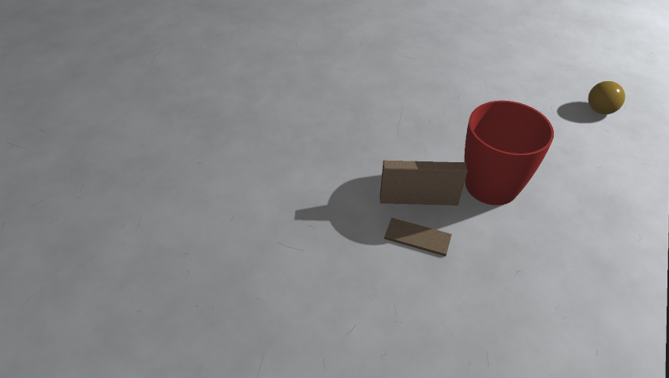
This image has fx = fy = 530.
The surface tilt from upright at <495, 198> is 13°.
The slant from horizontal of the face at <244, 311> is 0°.
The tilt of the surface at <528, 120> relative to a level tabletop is 86°.
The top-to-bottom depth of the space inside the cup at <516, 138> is 82 mm.
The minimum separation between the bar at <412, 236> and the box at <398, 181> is 23 mm.
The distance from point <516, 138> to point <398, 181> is 148 mm.
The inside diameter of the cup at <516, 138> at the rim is 80 mm.
